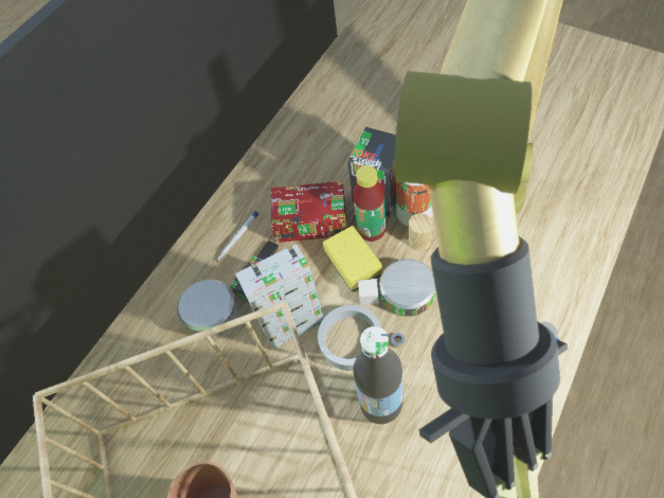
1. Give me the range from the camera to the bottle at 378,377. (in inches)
28.3
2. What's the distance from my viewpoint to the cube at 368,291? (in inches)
36.6
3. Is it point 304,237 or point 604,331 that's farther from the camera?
point 604,331
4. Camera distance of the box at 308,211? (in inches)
39.0
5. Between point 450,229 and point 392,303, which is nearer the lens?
point 450,229
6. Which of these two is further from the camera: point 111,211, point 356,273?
point 111,211
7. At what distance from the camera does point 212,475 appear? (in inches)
31.7
